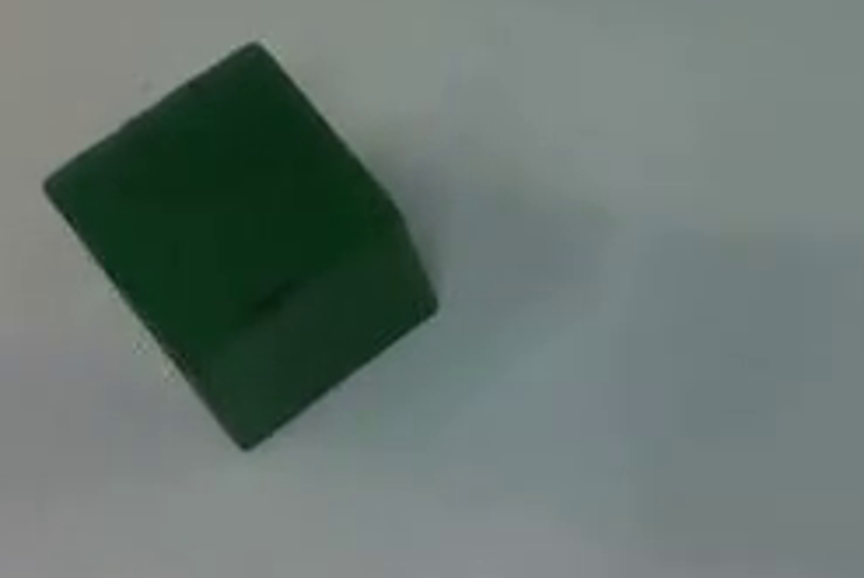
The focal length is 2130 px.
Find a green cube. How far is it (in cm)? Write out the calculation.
Position in the image: (225, 211)
Opposite edges: (153, 108), (349, 373)
Apparent size = √((349 − 153)² + (373 − 108)²) = 330 px
Actual size ≈ 6.4 cm
Distance from the camera = focal length × actual size / apparent size = 2130 × 6.4 / 330 = 41.3 cm
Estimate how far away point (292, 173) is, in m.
0.393
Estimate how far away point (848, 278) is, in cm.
43.5
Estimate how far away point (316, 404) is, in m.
0.427
